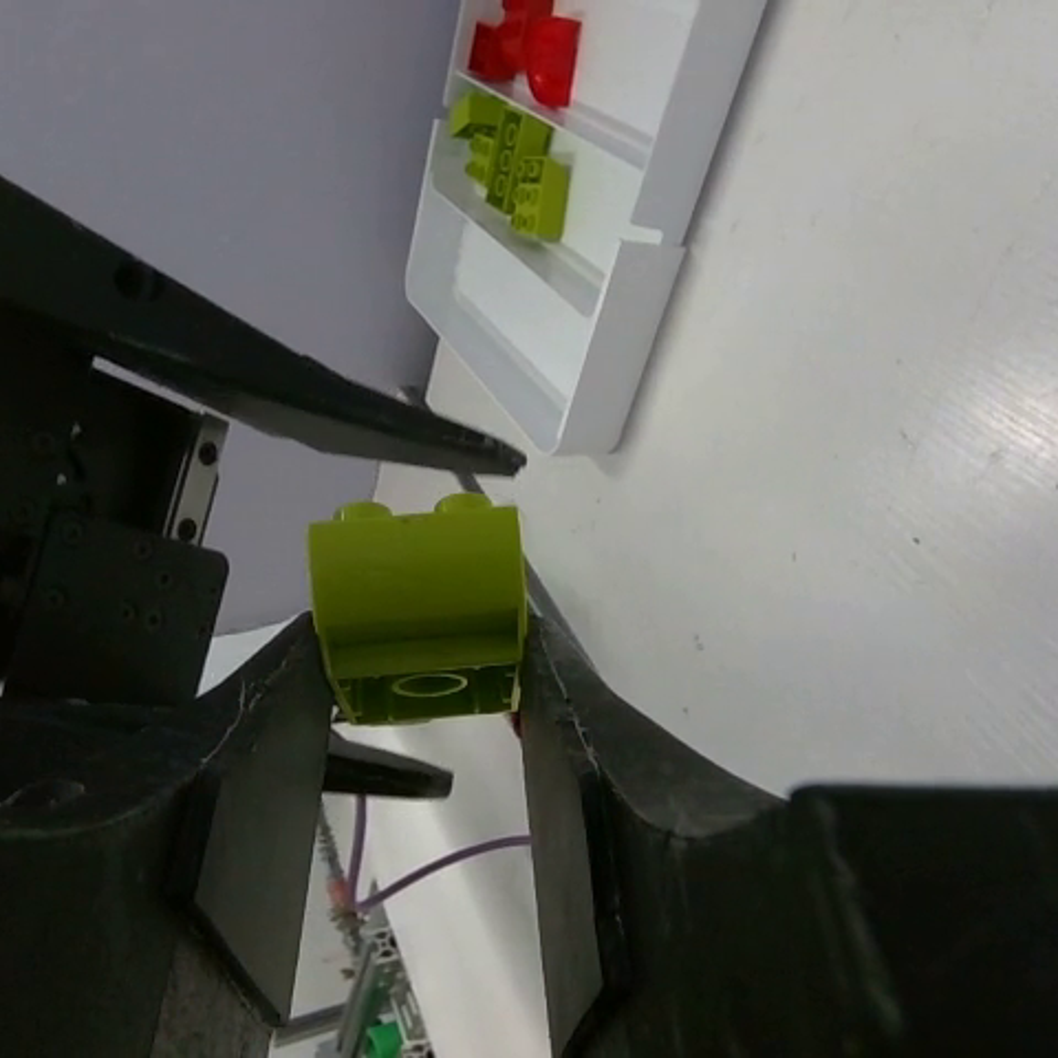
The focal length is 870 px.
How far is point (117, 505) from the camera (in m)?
0.205
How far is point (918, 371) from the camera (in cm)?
33.4
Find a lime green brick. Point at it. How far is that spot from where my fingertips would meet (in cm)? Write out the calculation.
Where the fingertips would meet: at (427, 631), depth ≈ 14.9 cm
Lime green brick: at (419, 594), depth ≈ 12.6 cm
Forward = object depth - fingertip depth = 12.6 - 14.9 = -2.3 cm
Right of the fingertips ≈ 0.0 cm
Down from the fingertips ≈ -0.8 cm
Straight-line distance = √(forward² + right² + down²) = √((-2.3)² + 0.0² + (-0.8)²) = 2.4 cm
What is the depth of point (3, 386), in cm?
16.7
